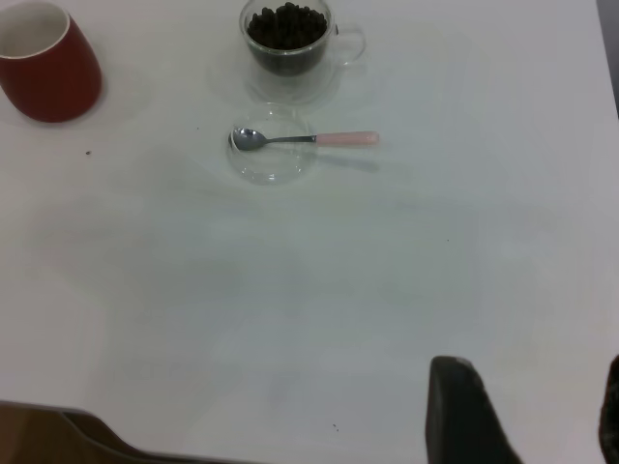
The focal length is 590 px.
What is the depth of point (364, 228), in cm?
52.8
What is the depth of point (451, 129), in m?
0.58
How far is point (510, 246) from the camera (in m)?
0.52
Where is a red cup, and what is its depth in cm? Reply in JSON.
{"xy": [50, 72], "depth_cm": 53.4}
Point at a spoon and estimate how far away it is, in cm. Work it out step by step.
Position in the image: (248, 139)
Edges: (233, 139), (378, 139)
Size in the image = 378 − 233 = 145 px
Real size ≈ 14.1 cm
Depth = focal length × real size ÷ size in the image = 590 × 14.1 ÷ 145 = 57.4 cm
